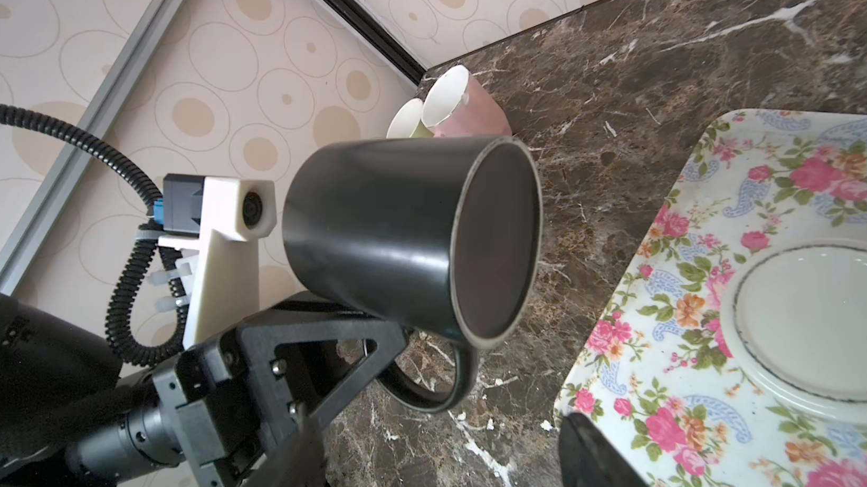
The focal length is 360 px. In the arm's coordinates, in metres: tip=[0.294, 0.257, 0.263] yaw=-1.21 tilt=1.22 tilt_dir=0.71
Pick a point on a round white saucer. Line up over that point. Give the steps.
Round white saucer: pixel (836, 323)
Spot straight below the gripper: (690, 470)
Error right in the image ≈ 0.099 m
Error up in the image ≈ 0.047 m
Image right, in the arm's axes = (cos(yaw), sin(yaw)) = (cos(-1.21), sin(-1.21)) = (0.353, -0.936)
Image up, in the arm's axes = (-sin(yaw), cos(yaw)) = (0.936, 0.353)
Move = error right × image right + error up × image up = 0.099 × (0.353, -0.936) + 0.047 × (0.936, 0.353) = (0.079, -0.076) m
Goal = tip + move = (0.294, 0.257) + (0.079, -0.076) = (0.373, 0.181) m
Length of the move = √(0.079² + (-0.076)²) = 0.110 m
Lined up already (within 0.02 m)? 0.110 ≥ 0.02, so no
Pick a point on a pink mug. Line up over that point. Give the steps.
Pink mug: pixel (474, 112)
Spot straight below the gripper: (690, 470)
Error right in the image ≈ -0.085 m
Error up in the image ≈ 0.350 m
Image right, in the arm's axes = (cos(yaw), sin(yaw)) = (cos(-1.21), sin(-1.21)) = (0.353, -0.936)
Image up, in the arm's axes = (-sin(yaw), cos(yaw)) = (0.936, 0.353)
Move = error right × image right + error up × image up = -0.085 × (0.353, -0.936) + 0.350 × (0.936, 0.353) = (0.298, 0.203) m
Goal = tip + move = (0.294, 0.257) + (0.298, 0.203) = (0.592, 0.460) m
Length of the move = √(0.298² + 0.203²) = 0.361 m
Lined up already (within 0.02 m)? 0.361 ≥ 0.02, so no
